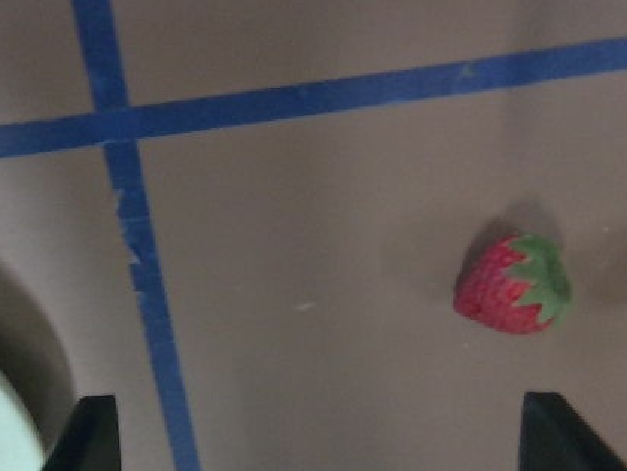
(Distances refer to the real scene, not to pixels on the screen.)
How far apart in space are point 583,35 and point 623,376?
140mm

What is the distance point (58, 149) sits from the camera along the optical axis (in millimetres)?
193

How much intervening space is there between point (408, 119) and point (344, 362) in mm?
92

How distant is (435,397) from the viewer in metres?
0.266

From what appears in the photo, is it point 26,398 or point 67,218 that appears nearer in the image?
point 67,218

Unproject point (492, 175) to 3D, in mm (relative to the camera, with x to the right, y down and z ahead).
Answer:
(55, -19, 220)

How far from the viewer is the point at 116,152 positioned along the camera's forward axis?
0.643 ft

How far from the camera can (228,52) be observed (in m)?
0.187

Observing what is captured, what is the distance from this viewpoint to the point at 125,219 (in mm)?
207

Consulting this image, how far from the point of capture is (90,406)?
13.4 cm

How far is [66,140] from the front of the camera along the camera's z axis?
192mm

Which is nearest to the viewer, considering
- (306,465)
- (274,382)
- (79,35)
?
(79,35)

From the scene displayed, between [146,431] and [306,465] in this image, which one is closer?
[146,431]

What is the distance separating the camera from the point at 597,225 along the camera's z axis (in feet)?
0.777

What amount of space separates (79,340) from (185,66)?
99mm

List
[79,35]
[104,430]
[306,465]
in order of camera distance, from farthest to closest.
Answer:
1. [306,465]
2. [79,35]
3. [104,430]

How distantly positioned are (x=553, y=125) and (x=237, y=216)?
99 mm

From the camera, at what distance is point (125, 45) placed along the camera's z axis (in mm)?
182

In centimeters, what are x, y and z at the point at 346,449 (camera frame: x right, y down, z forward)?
(1.3, 8.4, 27.3)

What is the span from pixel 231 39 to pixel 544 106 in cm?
9.4

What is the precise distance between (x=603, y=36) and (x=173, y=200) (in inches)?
5.18

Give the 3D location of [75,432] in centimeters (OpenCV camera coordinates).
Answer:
(-4.3, 3.6, 12.3)
